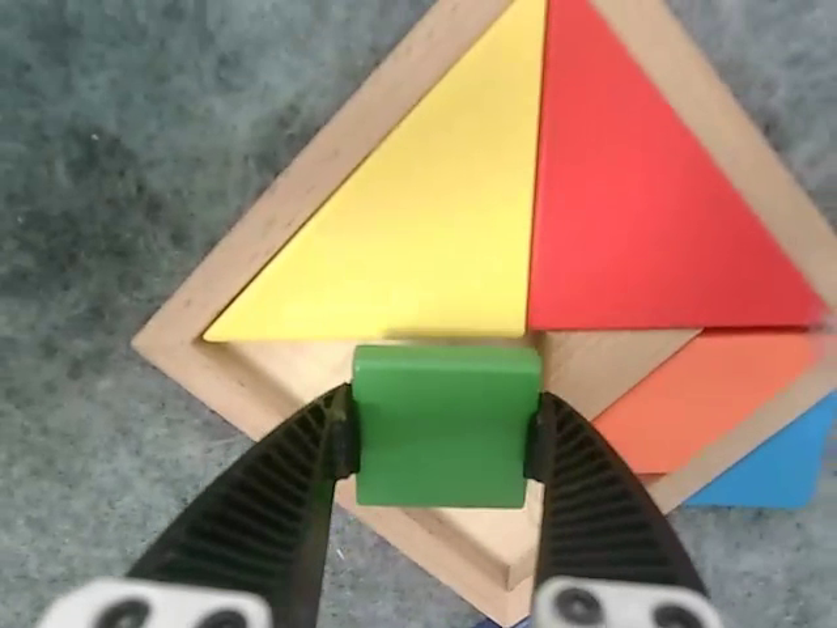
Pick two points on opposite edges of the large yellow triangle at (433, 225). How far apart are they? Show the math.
Real size ≈ 4.5 cm
Edges: (365, 161), (526, 312)
Apparent size = √((526 - 365)² + (312 - 161)²) = 221 px
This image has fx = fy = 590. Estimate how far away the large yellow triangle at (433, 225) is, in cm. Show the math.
Depth = focal length × real size / apparent size = 590 × 4.5 / 221 = 12.0 cm
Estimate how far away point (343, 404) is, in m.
0.11
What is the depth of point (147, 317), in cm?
13.5
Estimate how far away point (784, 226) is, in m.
0.12
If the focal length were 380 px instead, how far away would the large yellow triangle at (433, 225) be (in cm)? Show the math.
Depth = focal length × real size / apparent size = 380 × 4.5 / 221 = 7.7 cm
